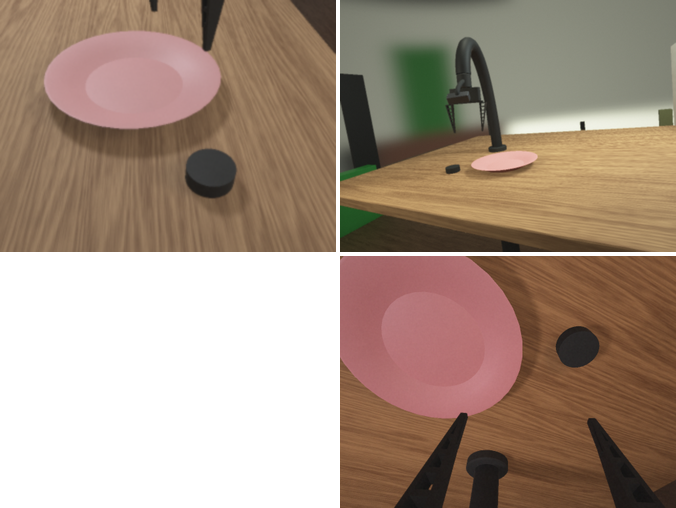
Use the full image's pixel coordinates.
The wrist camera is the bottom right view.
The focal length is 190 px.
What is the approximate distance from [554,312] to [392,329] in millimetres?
205

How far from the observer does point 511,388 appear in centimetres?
29.9

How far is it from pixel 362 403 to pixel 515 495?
42.2 centimetres

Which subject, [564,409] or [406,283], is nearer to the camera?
[406,283]

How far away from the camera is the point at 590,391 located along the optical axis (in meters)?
0.30

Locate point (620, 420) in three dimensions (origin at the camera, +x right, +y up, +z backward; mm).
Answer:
(204, -70, -341)

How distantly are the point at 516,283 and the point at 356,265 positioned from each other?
16.3cm

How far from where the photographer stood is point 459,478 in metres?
0.46

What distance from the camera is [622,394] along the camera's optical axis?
0.31 metres

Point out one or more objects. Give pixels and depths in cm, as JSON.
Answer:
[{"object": "plate", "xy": [428, 333], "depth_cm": 24.3}, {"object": "cap", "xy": [577, 347], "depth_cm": 23.8}]

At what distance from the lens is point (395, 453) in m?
0.40

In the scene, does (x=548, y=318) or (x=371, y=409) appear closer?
(x=548, y=318)

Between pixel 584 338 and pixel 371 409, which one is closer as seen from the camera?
pixel 584 338

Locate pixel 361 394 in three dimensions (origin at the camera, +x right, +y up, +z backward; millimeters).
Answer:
(-239, -21, -306)

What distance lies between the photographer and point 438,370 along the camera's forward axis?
0.902ft

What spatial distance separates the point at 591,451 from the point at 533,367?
0.25 m

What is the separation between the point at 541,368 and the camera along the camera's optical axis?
0.28m

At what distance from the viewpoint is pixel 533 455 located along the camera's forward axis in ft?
1.32
